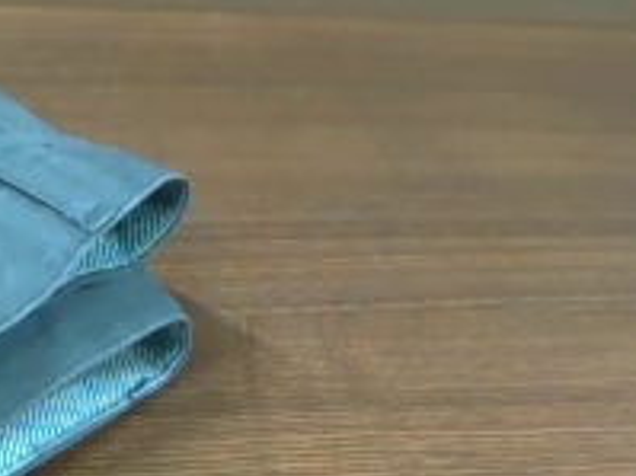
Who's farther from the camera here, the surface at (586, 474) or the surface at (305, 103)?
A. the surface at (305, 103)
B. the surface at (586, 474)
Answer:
A. the surface at (305, 103)
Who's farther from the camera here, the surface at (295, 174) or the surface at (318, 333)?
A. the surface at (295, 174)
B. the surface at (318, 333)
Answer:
A. the surface at (295, 174)
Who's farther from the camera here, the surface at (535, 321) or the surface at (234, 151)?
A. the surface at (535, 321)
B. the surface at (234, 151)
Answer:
B. the surface at (234, 151)
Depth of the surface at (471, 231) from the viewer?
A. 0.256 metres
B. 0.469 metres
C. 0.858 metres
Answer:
B. 0.469 metres
